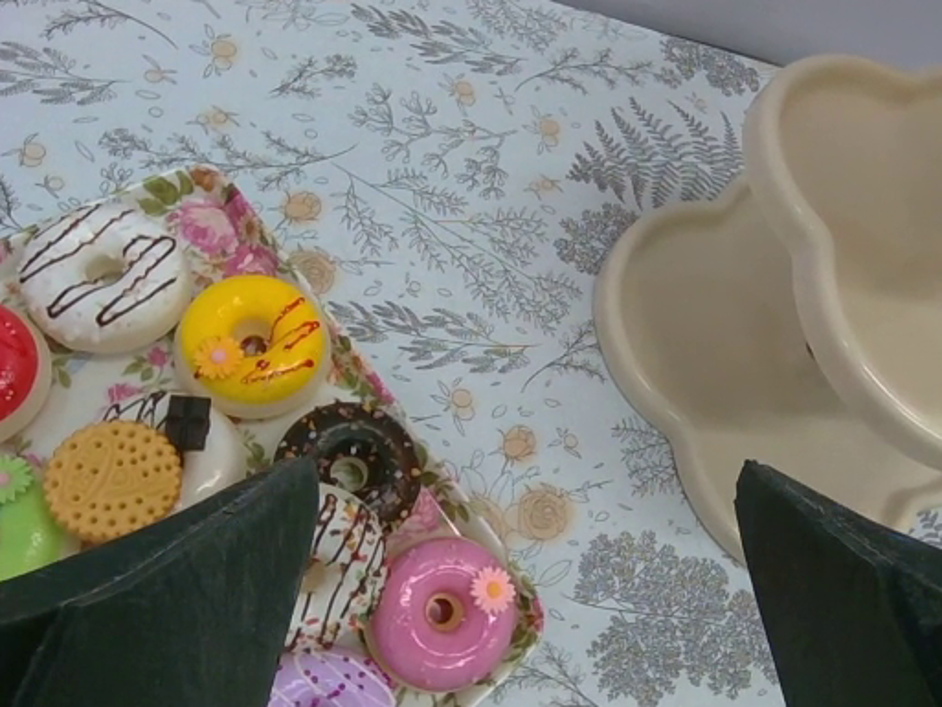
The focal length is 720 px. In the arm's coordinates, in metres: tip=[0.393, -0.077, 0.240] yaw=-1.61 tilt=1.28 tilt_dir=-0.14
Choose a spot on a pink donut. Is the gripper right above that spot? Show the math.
Pink donut: pixel (432, 638)
Going straight down, the gripper lands at: (392, 583)
Offset right in the image ≈ 0.019 m
Offset up in the image ≈ -0.021 m
Image right, in the arm's axes = (cos(yaw), sin(yaw)) = (cos(-1.61), sin(-1.61)) = (-0.039, -0.999)
Image up, in the arm's axes = (-sin(yaw), cos(yaw)) = (0.999, -0.039)
Move = offset right × image right + offset up × image up = 0.019 × (-0.039, -0.999) + (-0.021) × (0.999, -0.039) = (-0.022, -0.018) m
Target = tip + move = (0.393, -0.077) + (-0.022, -0.018) = (0.371, -0.095) m
Length of the move = √((-0.022)² + (-0.018)²) = 0.028 m
Lined up (within 0.02 m)? 0.028 ≥ 0.02, so no
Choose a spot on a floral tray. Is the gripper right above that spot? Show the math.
Floral tray: pixel (204, 210)
Going straight down, the gripper lands at: (392, 583)
Offset right in the image ≈ -0.107 m
Offset up in the image ≈ 0.184 m
Image right, in the arm's axes = (cos(yaw), sin(yaw)) = (cos(-1.61), sin(-1.61)) = (-0.039, -0.999)
Image up, in the arm's axes = (-sin(yaw), cos(yaw)) = (0.999, -0.039)
Move = offset right × image right + offset up × image up = -0.107 × (-0.039, -0.999) + 0.184 × (0.999, -0.039) = (0.188, 0.100) m
Target = tip + move = (0.393, -0.077) + (0.188, 0.100) = (0.581, 0.023) m
Length of the move = √(0.188² + 0.100²) = 0.213 m
Lined up (within 0.02 m)? 0.213 ≥ 0.02, so no
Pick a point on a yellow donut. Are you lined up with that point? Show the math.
Yellow donut: pixel (252, 344)
Going straight down, the gripper lands at: (392, 583)
Offset right in the image ≈ -0.072 m
Offset up in the image ≈ 0.103 m
Image right, in the arm's axes = (cos(yaw), sin(yaw)) = (cos(-1.61), sin(-1.61)) = (-0.039, -0.999)
Image up, in the arm's axes = (-sin(yaw), cos(yaw)) = (0.999, -0.039)
Move = offset right × image right + offset up × image up = -0.072 × (-0.039, -0.999) + 0.103 × (0.999, -0.039) = (0.106, 0.068) m
Target = tip + move = (0.393, -0.077) + (0.106, 0.068) = (0.499, -0.009) m
Length of the move = √(0.106² + 0.068²) = 0.126 m
Lined up (within 0.02 m)? 0.126 ≥ 0.02, so no
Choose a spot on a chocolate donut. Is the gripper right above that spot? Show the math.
Chocolate donut: pixel (362, 450)
Going straight down, the gripper lands at: (392, 583)
Offset right in the image ≈ -0.018 m
Offset up in the image ≈ 0.058 m
Image right, in the arm's axes = (cos(yaw), sin(yaw)) = (cos(-1.61), sin(-1.61)) = (-0.039, -0.999)
Image up, in the arm's axes = (-sin(yaw), cos(yaw)) = (0.999, -0.039)
Move = offset right × image right + offset up × image up = -0.018 × (-0.039, -0.999) + 0.058 × (0.999, -0.039) = (0.059, 0.016) m
Target = tip + move = (0.393, -0.077) + (0.059, 0.016) = (0.452, -0.061) m
Length of the move = √(0.059² + 0.016²) = 0.061 m
Lined up (within 0.02 m)? 0.061 ≥ 0.02, so no
